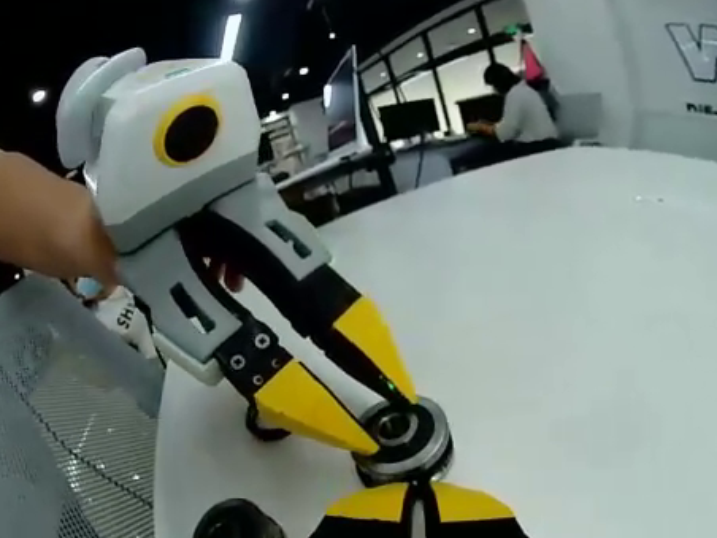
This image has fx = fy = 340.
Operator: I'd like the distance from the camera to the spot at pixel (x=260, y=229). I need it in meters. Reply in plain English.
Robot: From the lens, the spot at pixel (x=260, y=229) is about 0.146 m away.
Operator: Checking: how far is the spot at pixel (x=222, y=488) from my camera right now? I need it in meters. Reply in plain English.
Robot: The spot at pixel (x=222, y=488) is at a depth of 0.142 m.
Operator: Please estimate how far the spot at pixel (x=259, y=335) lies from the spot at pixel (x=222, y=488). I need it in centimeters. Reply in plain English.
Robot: A straight line from the spot at pixel (x=259, y=335) to the spot at pixel (x=222, y=488) would be 10.0 cm long.
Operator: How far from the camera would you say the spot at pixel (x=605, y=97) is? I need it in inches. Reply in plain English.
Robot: Relative to the camera, the spot at pixel (x=605, y=97) sits at a depth of 61.2 in.
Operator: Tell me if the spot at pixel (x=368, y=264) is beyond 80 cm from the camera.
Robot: No
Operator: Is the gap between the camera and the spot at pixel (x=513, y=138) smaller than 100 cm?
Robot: No
